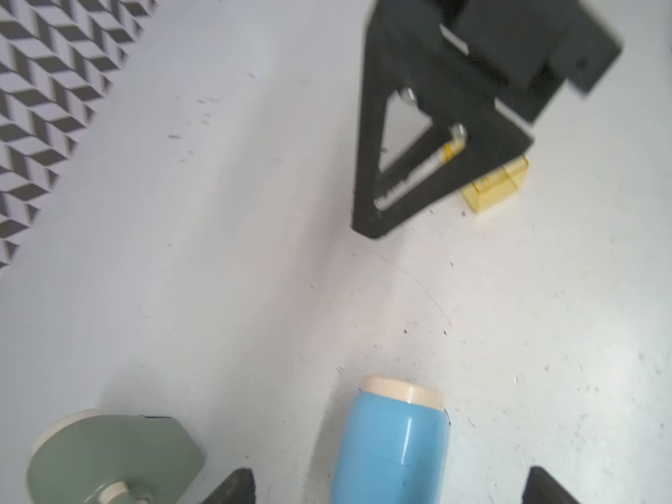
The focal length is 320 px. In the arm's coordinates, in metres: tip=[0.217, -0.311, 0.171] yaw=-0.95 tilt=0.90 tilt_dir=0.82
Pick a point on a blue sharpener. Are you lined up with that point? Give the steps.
Blue sharpener: at (390, 448)
Going straight down, the gripper lands at: (405, 464)
Offset right in the picture ≈ -0.007 m
Offset up in the picture ≈ 0.006 m
Picture right, in the arm's axes = (cos(yaw), sin(yaw)) = (cos(-0.95), sin(-0.95)) = (0.582, -0.813)
Picture up, in the arm's axes = (-sin(yaw), cos(yaw)) = (0.813, 0.582)
Move = offset right × picture right + offset up × picture up = -0.007 × (0.582, -0.813) + 0.006 × (0.813, 0.582) = (0.001, 0.009) m
Target = tip + move = (0.217, -0.311) + (0.001, 0.009) = (0.218, -0.302) m
Length of the move = √(0.001² + 0.009²) = 0.009 m
Lined up (within 0.02 m)? 0.009 < 0.02, so yes
